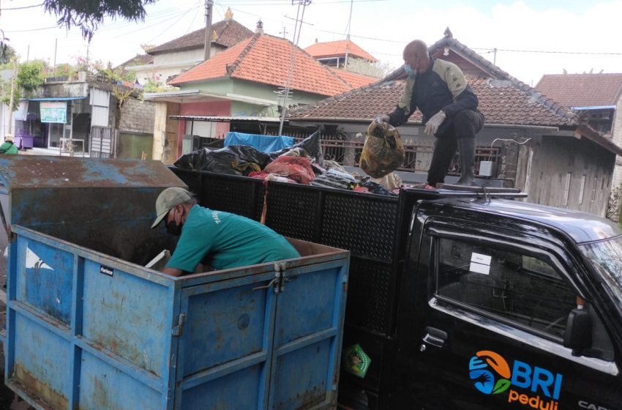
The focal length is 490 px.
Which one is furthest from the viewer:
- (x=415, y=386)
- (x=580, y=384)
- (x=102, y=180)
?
(x=102, y=180)

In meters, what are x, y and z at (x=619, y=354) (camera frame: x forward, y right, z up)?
(2.18, 1.37, -0.67)

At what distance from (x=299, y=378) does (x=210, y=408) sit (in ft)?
2.26

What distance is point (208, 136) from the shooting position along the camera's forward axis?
2039cm

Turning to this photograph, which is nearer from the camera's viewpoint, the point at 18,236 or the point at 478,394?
the point at 478,394

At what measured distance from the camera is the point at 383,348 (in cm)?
315

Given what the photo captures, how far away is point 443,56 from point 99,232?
1417 cm

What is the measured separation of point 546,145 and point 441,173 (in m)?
9.31

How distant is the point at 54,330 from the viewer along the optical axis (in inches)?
114

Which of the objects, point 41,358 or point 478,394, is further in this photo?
point 41,358

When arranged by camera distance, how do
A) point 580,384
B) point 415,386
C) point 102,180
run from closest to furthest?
point 580,384 < point 415,386 < point 102,180

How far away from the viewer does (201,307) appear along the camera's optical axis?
2.33 m

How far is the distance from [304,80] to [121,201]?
1919cm

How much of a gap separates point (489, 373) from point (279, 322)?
3.76ft

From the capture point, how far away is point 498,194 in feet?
11.8

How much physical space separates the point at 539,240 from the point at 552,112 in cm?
1079

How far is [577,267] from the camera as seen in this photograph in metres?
2.37

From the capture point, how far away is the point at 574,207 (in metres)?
16.7

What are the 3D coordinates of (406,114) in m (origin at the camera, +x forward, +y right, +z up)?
(5.46, 1.06, 1.01)

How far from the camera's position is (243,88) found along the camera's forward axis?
20.8 metres

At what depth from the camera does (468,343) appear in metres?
2.64

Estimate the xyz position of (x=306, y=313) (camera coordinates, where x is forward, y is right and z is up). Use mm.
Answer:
(2965, -29, -657)

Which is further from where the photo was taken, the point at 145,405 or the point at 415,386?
the point at 415,386
